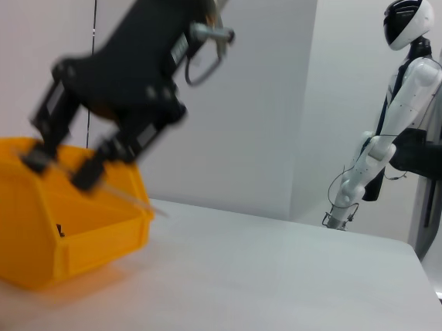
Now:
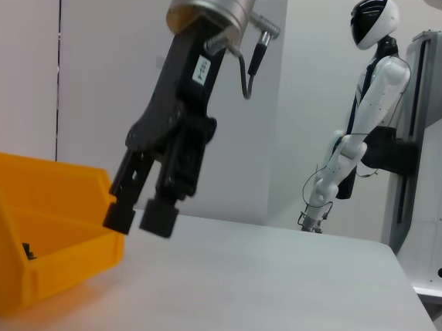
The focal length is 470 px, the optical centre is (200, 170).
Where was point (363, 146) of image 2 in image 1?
[392, 147]
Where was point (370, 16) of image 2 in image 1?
[404, 16]
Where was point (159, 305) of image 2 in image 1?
[180, 288]
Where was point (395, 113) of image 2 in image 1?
[426, 115]
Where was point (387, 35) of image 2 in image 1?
[421, 36]
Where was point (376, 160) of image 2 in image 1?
[405, 162]
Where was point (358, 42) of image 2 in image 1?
[390, 43]
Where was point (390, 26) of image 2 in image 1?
[424, 27]
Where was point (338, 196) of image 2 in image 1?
[364, 198]
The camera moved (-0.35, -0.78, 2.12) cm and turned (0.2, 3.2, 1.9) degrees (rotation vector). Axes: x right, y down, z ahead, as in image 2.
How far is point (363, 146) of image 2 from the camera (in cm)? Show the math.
Same point in image 1: (392, 147)
Lens distortion: small
Without the rotation = (392, 147) rotated by (-0.2, -3.2, -1.9) degrees = (361, 143)
Parallax in y = 143 - 146 = -3 px, too small to triangulate
Depth by eye ≈ 179.1 cm
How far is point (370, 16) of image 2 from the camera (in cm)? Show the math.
Same point in image 1: (404, 16)
Lens distortion: small
Without the rotation = (404, 16) rotated by (-0.2, -3.2, -1.9) degrees = (368, 15)
Parallax in x = 368 - 370 = -2 px, too small to triangulate
Depth by eye ≈ 185.6 cm
